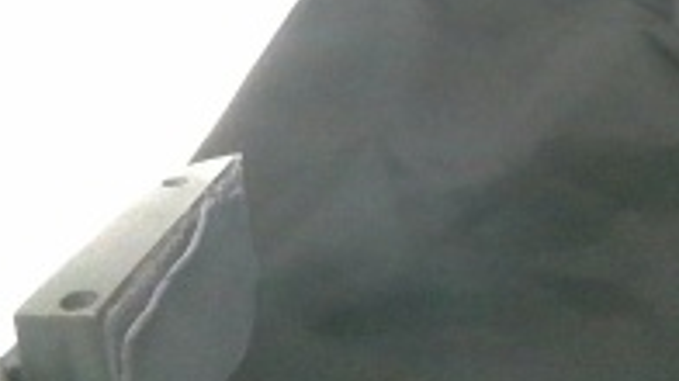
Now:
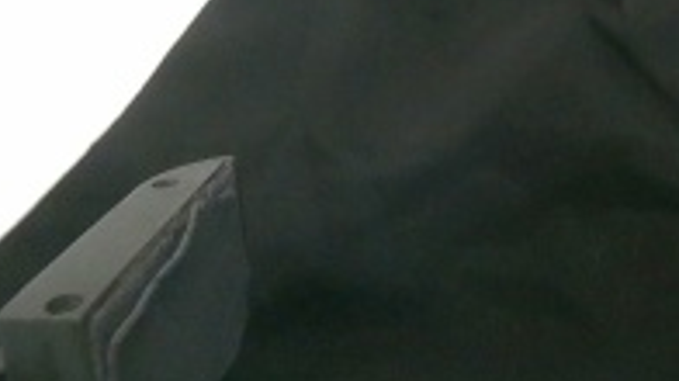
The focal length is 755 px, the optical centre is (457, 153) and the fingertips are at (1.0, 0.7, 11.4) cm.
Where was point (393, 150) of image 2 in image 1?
[464, 161]
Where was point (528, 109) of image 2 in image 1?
[589, 119]
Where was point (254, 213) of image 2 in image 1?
[335, 223]
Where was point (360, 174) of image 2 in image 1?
[435, 185]
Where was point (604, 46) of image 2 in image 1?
[657, 58]
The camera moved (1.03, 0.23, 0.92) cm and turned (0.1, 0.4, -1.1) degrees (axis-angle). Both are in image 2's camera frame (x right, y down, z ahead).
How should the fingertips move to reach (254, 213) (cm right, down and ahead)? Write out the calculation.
In image 1: (335, 223)
Lens distortion: small
With the camera's turn undone = (335, 223) rotated by (-0.1, -0.4, 1.1) degrees = (328, 222)
Shift in x = 328 − 254 = 74 px
Pixels from centre = 328 − 457 = -129 px
Depth = (focal length × move right − pixels from centre × move ahead) / shift = (755 × 1.03 − (-129) × 0.92) / 74 = (777.65 − (-118.68)) / 74 = 896.33 / 74 = 12.1 cm
Right of the camera = (x − centre x) × depth / focal length = (254 − 457) × 12.1 / 755 = -3.3 cm
Down from the camera = (y − centre y) × depth / focal length = (213 − 153) × 12.1 / 755 = 1.0 cm
From the fingertips = (right, down, depth) − fingertips = (-3.3, 1.0, 12.1) − (1.0, 0.7, 11.4) = (-4.3, 0.3, 0.7) cm
Between the fingers? maybe
